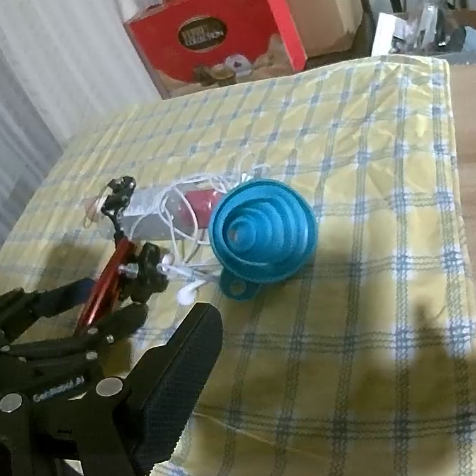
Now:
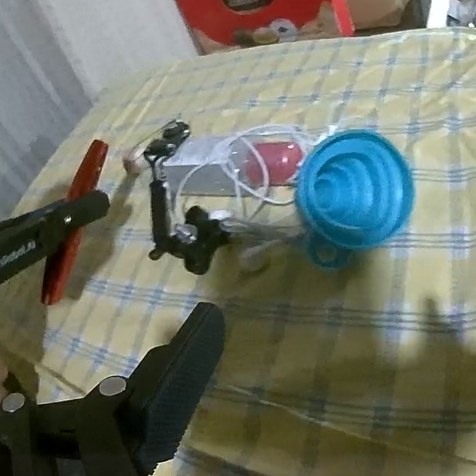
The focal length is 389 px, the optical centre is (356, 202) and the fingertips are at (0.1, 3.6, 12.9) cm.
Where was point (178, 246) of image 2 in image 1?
[127, 288]
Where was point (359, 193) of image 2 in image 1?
[270, 232]
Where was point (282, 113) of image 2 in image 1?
[217, 158]
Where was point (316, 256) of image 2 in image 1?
[229, 290]
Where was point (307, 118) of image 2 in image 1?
[237, 162]
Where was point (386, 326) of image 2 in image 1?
[290, 348]
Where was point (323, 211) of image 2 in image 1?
[234, 251]
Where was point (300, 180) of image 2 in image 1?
[211, 227]
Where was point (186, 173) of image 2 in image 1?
[134, 222]
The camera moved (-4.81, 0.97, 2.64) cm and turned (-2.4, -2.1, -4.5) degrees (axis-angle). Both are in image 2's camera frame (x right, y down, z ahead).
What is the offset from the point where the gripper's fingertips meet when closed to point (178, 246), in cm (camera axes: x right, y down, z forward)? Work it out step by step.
In image 1: (127, 288)
Lens distortion: too large to triangulate
Estimated depth ≈ 22.2 cm
Right of the camera ≈ -11.0 cm
Down from the camera ≈ 2.8 cm
From the fingertips = (right, down, depth) - fingertips = (-11.0, 2.8, 22.2) - (0.1, 3.6, 12.9) = (-11.1, -0.8, 9.3) cm
Between the fingers? no
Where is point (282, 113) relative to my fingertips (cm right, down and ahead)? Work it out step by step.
In image 1: (217, 158)
Lens distortion: too large to triangulate
Estimated depth ≈ 30.7 cm
Right of the camera ≈ -6.0 cm
Down from the camera ≈ -7.2 cm
From the fingertips = (right, down, depth) - fingertips = (-6.0, -7.2, 30.7) - (0.1, 3.6, 12.9) = (-6.1, -10.8, 17.8) cm
Between the fingers? no
